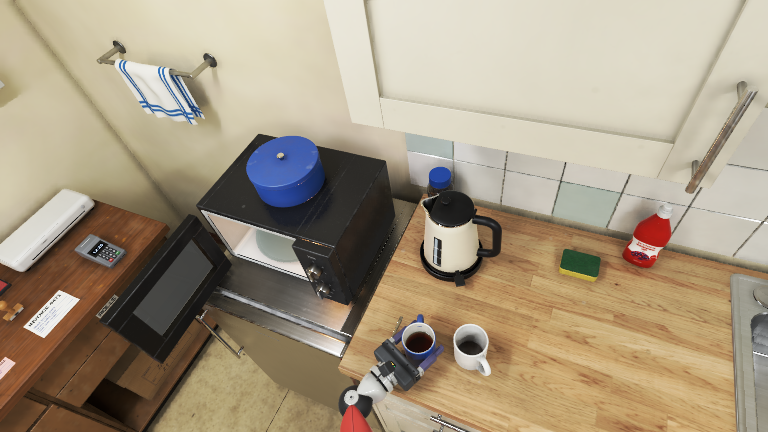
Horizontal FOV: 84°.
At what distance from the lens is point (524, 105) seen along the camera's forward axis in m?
0.661

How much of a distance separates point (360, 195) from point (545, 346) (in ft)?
1.983

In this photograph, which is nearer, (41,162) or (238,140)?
(238,140)

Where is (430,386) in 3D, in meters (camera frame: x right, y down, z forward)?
(0.111, 0.409, 1.030)

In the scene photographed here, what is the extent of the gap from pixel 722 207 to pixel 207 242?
1.347 m

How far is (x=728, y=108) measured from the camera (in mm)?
537

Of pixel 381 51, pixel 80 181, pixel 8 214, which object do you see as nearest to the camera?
pixel 381 51

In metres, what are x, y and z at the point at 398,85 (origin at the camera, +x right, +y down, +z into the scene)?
(0.025, -0.222, 0.732)

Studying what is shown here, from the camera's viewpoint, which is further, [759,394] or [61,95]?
[61,95]

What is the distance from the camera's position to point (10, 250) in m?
1.582

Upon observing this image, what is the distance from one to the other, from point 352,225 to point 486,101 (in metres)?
0.552

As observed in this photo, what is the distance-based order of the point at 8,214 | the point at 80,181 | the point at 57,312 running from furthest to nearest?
the point at 80,181 > the point at 8,214 > the point at 57,312

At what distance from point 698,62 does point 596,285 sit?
2.443ft

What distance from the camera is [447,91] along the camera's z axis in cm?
70.0

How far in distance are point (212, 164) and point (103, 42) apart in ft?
1.934

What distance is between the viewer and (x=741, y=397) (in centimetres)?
92.8

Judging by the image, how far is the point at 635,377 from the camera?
984 millimetres

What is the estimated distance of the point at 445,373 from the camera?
1045 millimetres

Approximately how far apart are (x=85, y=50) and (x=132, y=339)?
1.196 metres

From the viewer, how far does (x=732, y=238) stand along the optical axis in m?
1.072

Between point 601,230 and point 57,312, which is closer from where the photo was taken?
point 601,230

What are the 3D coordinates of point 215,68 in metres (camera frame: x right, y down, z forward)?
(-0.550, -0.481, 1.402)

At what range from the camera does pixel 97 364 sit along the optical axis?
157.4 cm
